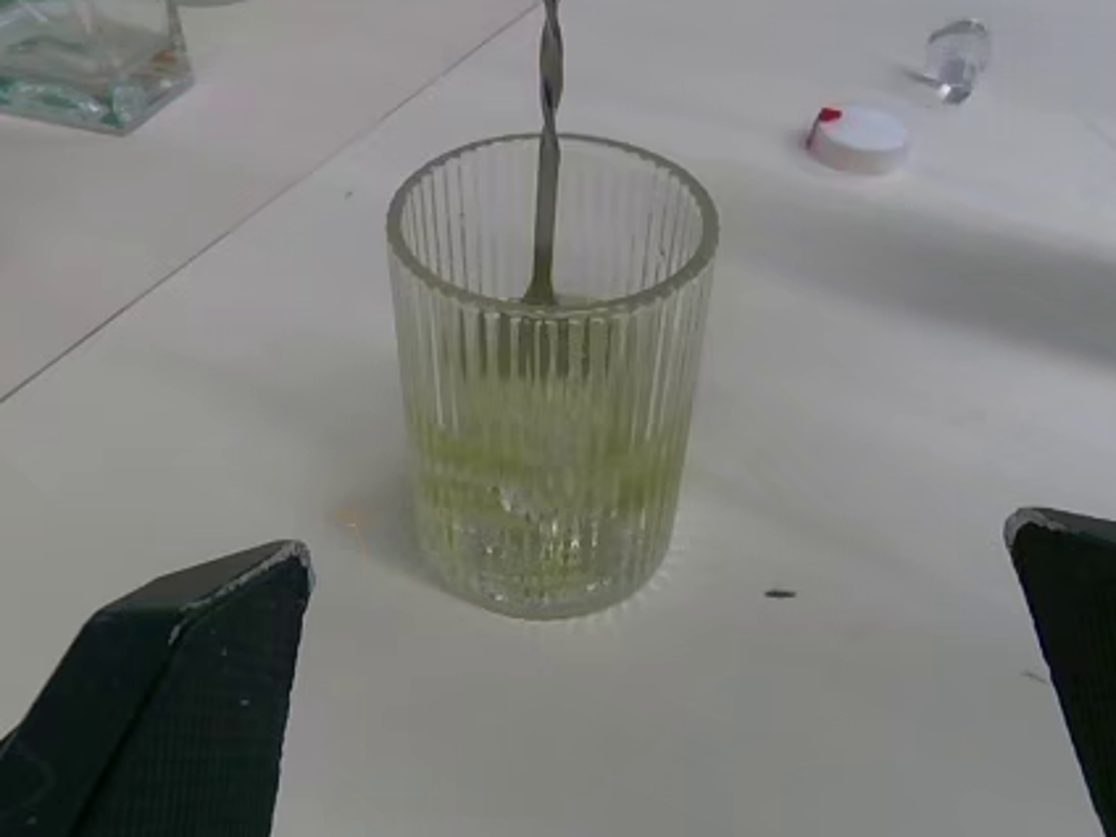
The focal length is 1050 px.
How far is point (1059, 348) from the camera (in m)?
0.332
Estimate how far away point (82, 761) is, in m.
0.063
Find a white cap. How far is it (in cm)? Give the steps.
Location: (856, 138)
Endpoints: (811, 131), (910, 147)
Size in pixels = sqrt((910 - 811)^2 + (147 - 131)^2) = 100 px
Actual size ≈ 3.8 cm
Distance = focal length * actual size / size in pixels = 1050 * 3.8 / 100 = 39.9 cm
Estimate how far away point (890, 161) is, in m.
0.403
